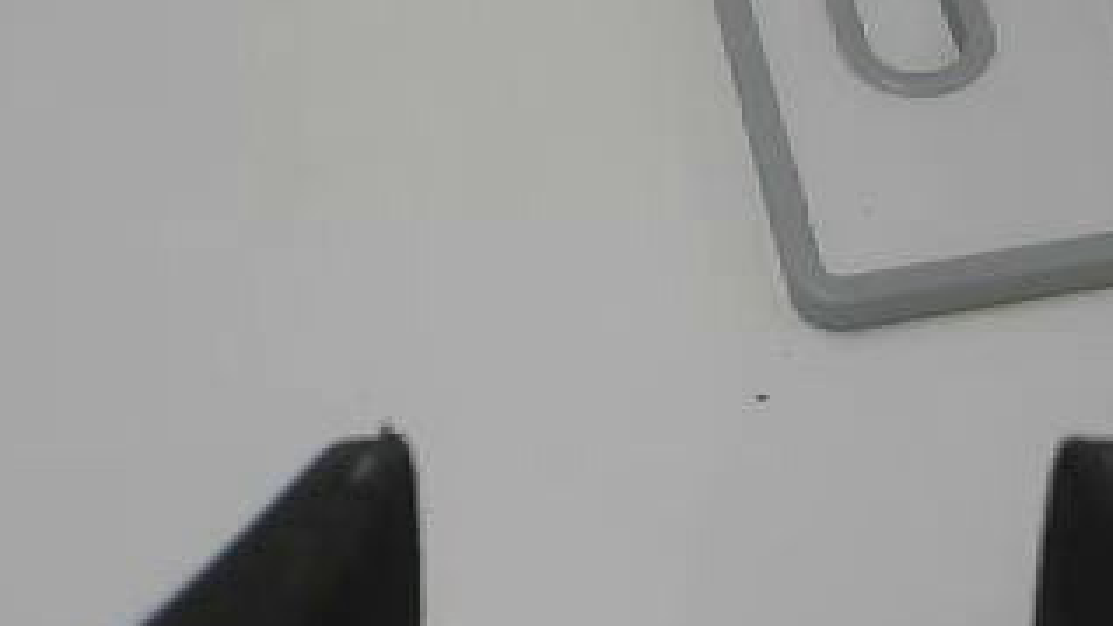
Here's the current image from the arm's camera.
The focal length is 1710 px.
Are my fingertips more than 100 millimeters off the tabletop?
yes

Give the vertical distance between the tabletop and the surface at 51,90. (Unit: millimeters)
It's 0 millimeters up.

